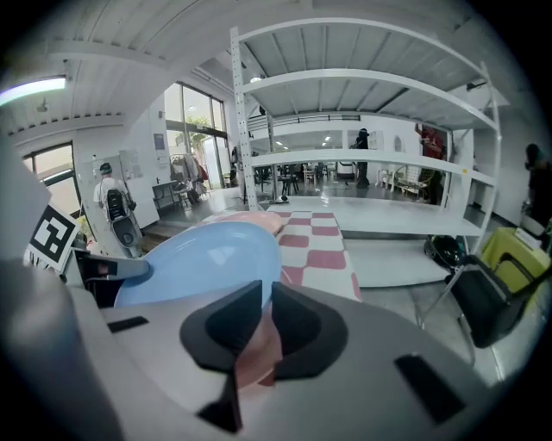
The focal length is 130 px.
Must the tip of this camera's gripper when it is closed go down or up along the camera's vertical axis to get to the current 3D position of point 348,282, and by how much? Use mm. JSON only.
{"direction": "down", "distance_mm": 59}

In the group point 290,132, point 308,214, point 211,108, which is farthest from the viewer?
point 290,132

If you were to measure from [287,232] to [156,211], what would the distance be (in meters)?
3.250

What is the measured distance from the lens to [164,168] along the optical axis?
2803 millimetres

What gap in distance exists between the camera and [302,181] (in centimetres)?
442.4

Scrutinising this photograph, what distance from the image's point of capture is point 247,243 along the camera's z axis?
210mm

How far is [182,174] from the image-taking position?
10.645 ft

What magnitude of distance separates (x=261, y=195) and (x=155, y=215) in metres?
2.575

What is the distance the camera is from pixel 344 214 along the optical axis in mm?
766

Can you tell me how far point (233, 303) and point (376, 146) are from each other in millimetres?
5867

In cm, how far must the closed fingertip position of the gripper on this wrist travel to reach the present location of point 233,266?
9.7

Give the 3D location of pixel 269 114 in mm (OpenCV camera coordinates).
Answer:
(9, -922, 952)

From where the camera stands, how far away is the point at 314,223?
17.68 inches

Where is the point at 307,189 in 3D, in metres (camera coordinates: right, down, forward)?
(1.153, -0.937, 3.713)

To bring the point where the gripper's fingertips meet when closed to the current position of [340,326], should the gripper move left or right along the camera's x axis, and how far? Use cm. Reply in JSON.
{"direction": "right", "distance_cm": 4.1}

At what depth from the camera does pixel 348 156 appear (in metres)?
0.523

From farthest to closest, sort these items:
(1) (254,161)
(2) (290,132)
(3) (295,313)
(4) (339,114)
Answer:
(2) (290,132) > (4) (339,114) > (1) (254,161) > (3) (295,313)

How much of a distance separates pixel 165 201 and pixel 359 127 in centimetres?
797.4

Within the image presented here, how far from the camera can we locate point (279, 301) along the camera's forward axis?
8.8cm

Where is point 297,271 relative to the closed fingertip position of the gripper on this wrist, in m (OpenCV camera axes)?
(0.066, 0.050, 0.142)

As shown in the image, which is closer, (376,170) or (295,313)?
(295,313)

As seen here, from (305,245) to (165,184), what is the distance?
3769 millimetres

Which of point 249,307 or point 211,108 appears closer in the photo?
point 249,307

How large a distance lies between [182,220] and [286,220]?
2.465 metres

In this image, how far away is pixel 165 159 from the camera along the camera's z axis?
2790 millimetres

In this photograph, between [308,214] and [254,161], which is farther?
[254,161]

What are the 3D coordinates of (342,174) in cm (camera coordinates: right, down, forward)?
(316.7, -197.3, 494.4)
